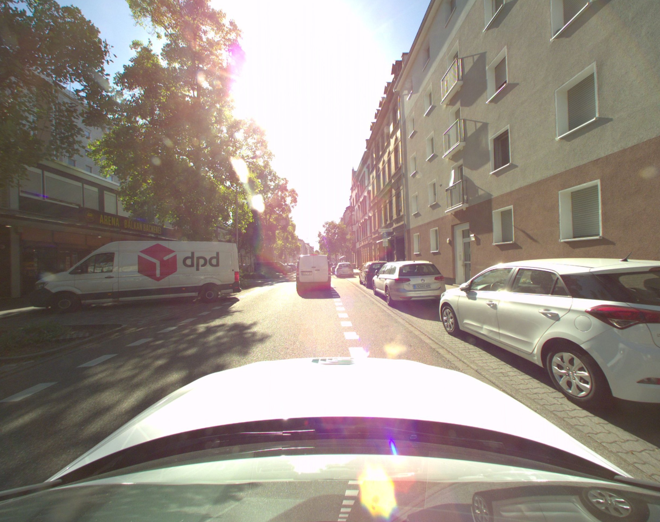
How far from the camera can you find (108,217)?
49.3 ft

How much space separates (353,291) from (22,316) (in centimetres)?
1187

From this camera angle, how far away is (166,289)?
10139mm

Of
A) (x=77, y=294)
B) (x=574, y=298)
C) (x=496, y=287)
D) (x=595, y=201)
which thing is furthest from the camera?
(x=77, y=294)

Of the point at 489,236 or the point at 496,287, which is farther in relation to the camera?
the point at 489,236

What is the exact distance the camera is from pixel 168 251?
10273 millimetres

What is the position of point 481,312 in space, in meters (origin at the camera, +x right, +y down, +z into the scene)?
(2.45, 0.82, 4.23)

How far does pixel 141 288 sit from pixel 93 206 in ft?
37.0

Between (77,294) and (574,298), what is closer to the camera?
(574,298)

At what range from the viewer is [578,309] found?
2705 mm

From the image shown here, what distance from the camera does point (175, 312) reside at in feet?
28.2

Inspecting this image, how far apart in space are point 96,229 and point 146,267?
7.53m

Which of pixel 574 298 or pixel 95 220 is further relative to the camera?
pixel 95 220

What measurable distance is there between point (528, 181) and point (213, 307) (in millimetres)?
11401

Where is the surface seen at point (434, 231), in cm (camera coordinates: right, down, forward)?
(647, -178, 1612)

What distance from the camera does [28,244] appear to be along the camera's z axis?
12541 mm

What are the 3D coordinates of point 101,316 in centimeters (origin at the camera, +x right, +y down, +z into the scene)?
(-728, 173, 832)

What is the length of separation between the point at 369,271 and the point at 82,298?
1254cm

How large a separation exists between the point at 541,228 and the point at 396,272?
4.60 metres

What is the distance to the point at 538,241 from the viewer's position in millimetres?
8195

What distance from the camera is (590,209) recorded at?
271 inches

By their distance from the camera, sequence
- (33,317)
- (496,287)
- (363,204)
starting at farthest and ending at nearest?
(363,204) → (33,317) → (496,287)

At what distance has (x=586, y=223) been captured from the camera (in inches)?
276
